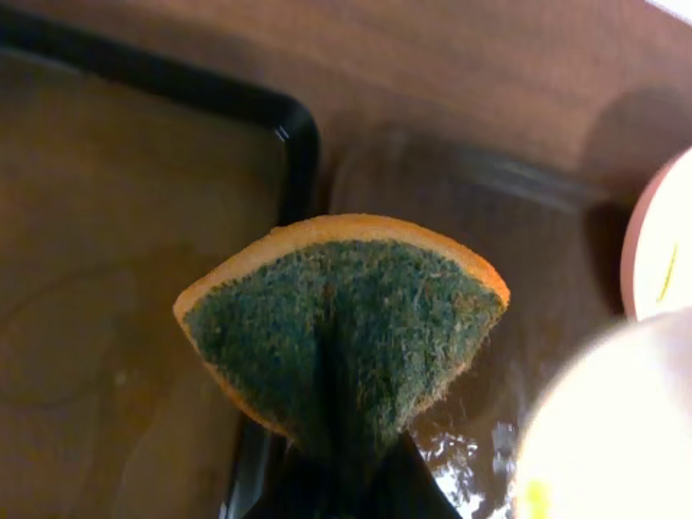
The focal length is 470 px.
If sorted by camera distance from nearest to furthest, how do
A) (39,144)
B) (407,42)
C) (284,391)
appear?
(284,391) → (39,144) → (407,42)

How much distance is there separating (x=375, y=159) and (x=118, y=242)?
6.01 inches

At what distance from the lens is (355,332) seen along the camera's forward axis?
74 millimetres

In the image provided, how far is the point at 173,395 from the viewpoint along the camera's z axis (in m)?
0.25

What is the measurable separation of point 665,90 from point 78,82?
0.44 meters

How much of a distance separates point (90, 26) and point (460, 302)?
0.25 m

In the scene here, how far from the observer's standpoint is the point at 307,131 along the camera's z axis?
0.26 metres

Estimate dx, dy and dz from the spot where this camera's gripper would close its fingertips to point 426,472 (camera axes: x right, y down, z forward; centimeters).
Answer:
(1.0, -0.4, -3.0)

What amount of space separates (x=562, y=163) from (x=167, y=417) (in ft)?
1.04

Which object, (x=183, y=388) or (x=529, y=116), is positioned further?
(x=529, y=116)

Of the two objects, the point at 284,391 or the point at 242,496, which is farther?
the point at 242,496

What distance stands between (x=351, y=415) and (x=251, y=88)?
0.21 metres

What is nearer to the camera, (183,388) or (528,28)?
(183,388)

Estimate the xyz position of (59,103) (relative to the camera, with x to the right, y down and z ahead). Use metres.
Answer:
(-0.141, -0.077, 0.233)

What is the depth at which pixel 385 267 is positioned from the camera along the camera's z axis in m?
0.08

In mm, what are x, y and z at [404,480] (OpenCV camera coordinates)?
(8, 30, 63)

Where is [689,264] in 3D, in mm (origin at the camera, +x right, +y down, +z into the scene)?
(285, 4, 378)

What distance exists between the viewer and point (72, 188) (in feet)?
0.77

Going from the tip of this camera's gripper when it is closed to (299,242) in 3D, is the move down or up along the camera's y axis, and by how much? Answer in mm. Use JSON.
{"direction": "up", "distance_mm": 37}

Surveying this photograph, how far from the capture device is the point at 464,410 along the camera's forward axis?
12.27 inches

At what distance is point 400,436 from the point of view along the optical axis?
74 millimetres

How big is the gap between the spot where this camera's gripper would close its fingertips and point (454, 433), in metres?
0.24

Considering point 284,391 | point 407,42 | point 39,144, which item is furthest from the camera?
point 407,42

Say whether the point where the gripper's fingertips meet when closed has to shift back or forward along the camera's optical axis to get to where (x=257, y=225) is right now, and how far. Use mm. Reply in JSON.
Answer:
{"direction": "forward", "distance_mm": 169}

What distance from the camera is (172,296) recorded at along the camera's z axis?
0.25 meters

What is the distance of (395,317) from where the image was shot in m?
0.07

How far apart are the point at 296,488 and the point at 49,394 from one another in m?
0.22
